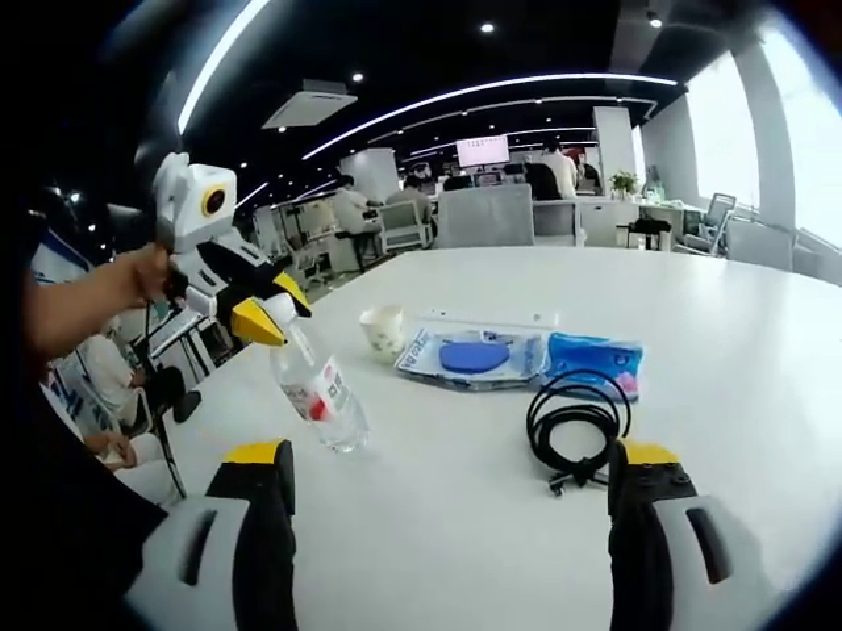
the paper cup vs the blue tissue pack, which is further away The paper cup, I'd say.
How long is the paper cup, as best you can tell? It comes to about 10.1 cm.
Is the breadth of the paper cup smaller than 10 cm? (yes/no) yes
ok so the white power strip and the blue disc, which one is further away from the camera in this shot The white power strip sits farther back.
